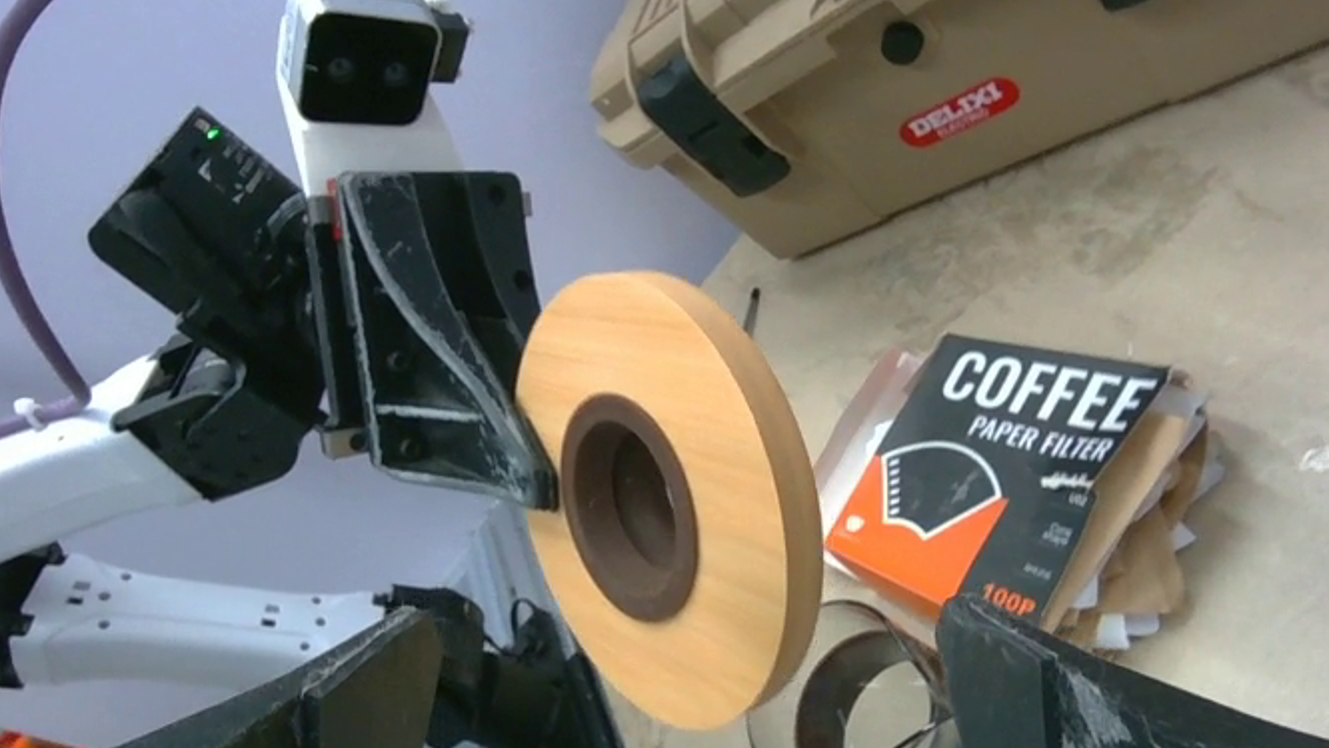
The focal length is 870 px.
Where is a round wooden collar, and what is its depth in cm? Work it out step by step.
Pixel: (680, 559)
Opposite edges: (652, 274), (693, 728)
Size in the image = √((693 - 652)² + (728 - 274)²) = 456 px
Physical size ≈ 11.7 cm
Distance from the camera = focal length × physical size / size in the image = 870 × 11.7 / 456 = 22.3 cm
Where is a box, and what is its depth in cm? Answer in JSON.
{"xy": [828, 89], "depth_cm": 50.2}
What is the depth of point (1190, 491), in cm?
35.6
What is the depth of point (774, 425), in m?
0.187
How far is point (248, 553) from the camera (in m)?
0.793
